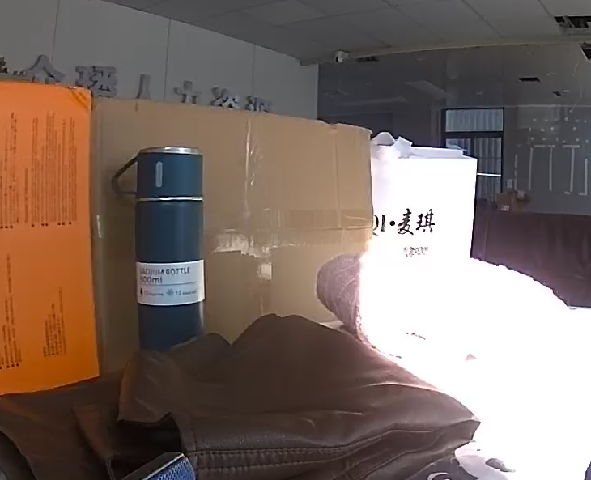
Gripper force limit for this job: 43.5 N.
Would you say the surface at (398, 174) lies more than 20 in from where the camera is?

Yes.

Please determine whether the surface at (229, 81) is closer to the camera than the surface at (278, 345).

No.

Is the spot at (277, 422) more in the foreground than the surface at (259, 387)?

Yes.

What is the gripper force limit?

The gripper force limit is 43.5 N.

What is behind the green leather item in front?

The leather item is brown; a cardboard box is behind it.

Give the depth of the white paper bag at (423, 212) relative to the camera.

About 36.1 in.

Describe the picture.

A brown leather item lies in front of a labelled bottle, a large cardboard box, an orange panel and a white bag, with bright glare on the right of an indoor room.

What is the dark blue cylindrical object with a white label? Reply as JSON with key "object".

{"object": "vacuum bottle"}

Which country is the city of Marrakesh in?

Morocco

